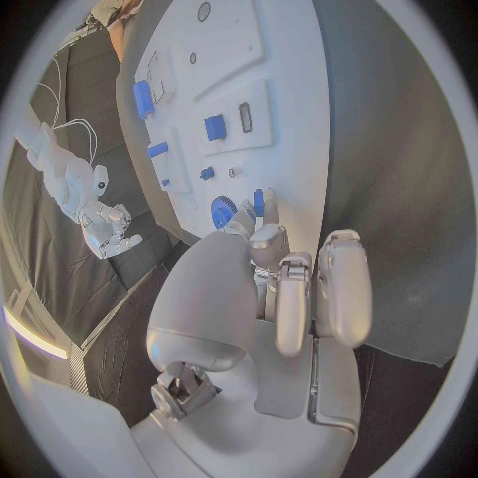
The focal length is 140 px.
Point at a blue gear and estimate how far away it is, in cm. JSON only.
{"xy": [223, 209], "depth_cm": 20.3}
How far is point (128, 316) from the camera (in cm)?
73.9
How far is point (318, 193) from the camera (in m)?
0.116
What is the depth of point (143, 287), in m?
0.900
